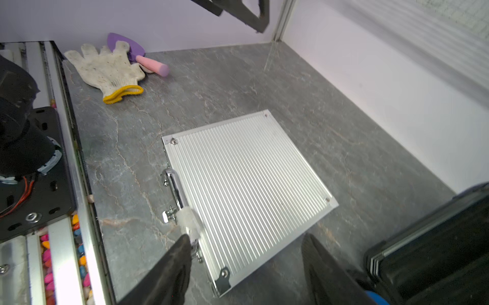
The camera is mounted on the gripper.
Relative to where the hand is now, is the pink handle left or right?
Left.
For this image, determine the depth of the silver case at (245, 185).
31.2 cm.
Which direction and how far sideways to align the fingertips with the silver case?
0.2 cm to the left.
How deep is the pink handle relative to the fingertips, in the gripper's pointing direction?
36.8 cm.
In the gripper frame, what's the up/down move from the current aim to the pink handle?
7.6 cm up.
